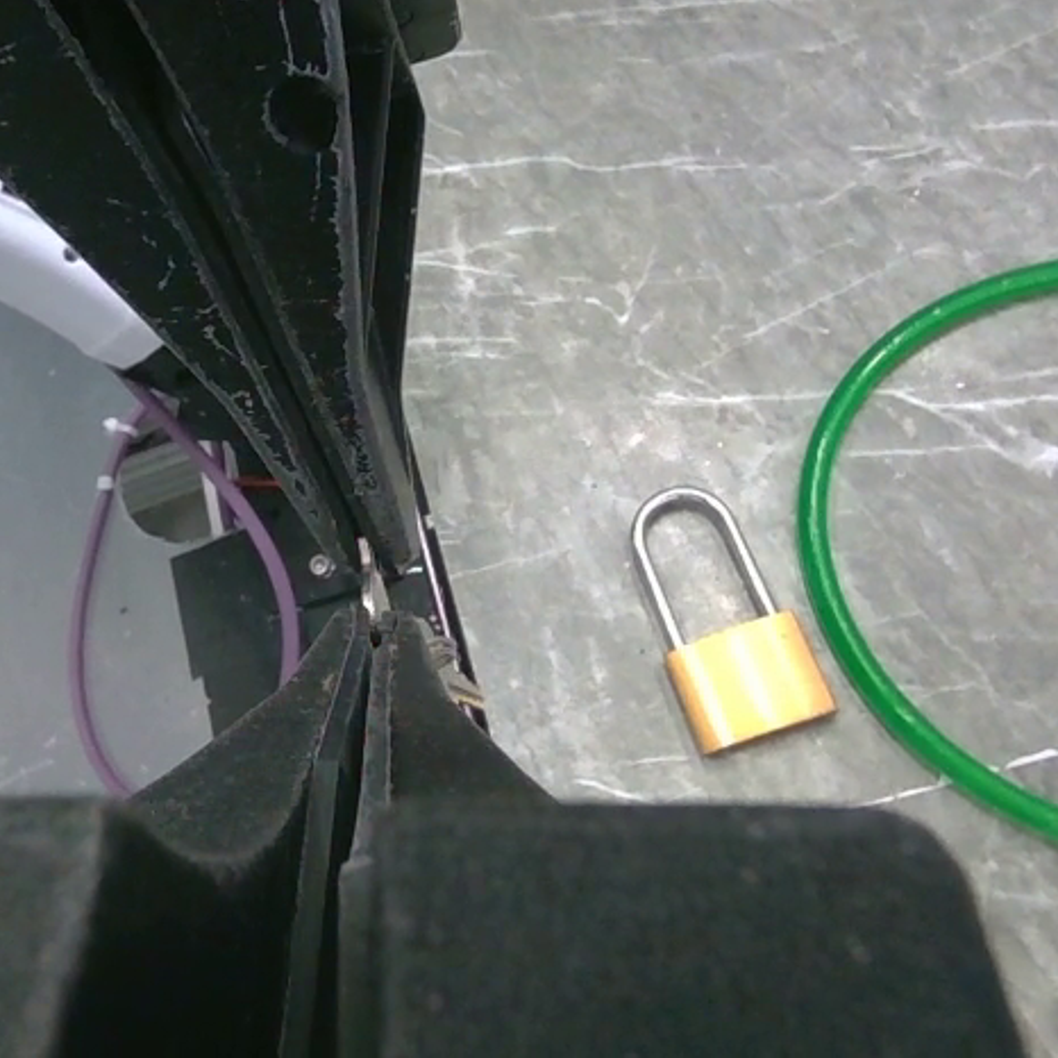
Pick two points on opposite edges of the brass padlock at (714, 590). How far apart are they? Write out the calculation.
Actual span ≈ 11.5 cm
Edges: (676, 488), (769, 734)
Span in the image = √((769 − 676)² + (734 − 488)²) = 263 px
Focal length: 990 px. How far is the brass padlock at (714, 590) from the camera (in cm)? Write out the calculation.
Distance from the camera = focal length × actual span ÷ span in the image = 990 × 11.5 ÷ 263 = 43.3 cm
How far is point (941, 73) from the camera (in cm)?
48.3
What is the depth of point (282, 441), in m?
0.140
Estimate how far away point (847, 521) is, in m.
0.427
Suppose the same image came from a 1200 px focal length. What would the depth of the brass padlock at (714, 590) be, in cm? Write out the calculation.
Distance from the camera = focal length × actual span ÷ span in the image = 1200 × 11.5 ÷ 263 = 52.5 cm
